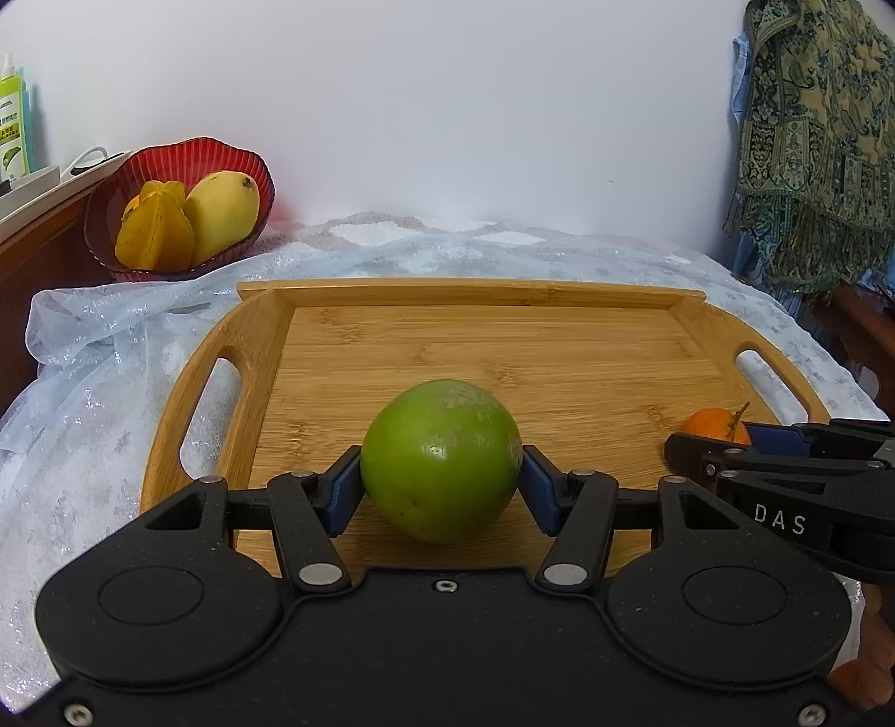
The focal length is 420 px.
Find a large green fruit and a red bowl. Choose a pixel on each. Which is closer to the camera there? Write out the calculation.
Large green fruit: at (442, 453), depth ≈ 11.9 cm
Red bowl: at (191, 160), depth ≈ 39.6 cm
Depths: 11.9 < 39.6
Answer: large green fruit
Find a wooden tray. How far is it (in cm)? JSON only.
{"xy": [598, 372], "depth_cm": 24.8}
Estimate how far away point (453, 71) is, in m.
0.447
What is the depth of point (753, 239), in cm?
47.8
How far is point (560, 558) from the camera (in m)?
0.065
